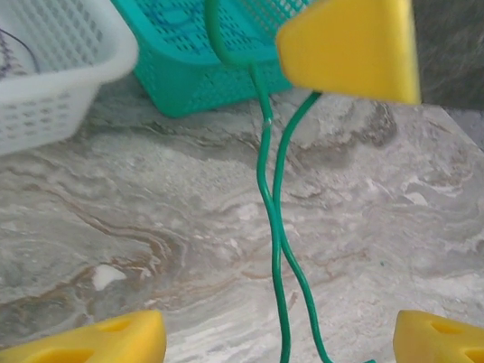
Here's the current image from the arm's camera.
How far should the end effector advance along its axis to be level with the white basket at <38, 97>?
13.0 centimetres
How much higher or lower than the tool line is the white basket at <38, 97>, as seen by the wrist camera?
up 3.8 centimetres
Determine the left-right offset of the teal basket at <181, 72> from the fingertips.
left 7.6 centimetres
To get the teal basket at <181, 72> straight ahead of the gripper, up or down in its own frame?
up
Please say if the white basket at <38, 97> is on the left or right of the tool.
left
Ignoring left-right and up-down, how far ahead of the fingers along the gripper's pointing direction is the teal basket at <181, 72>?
21.9 centimetres
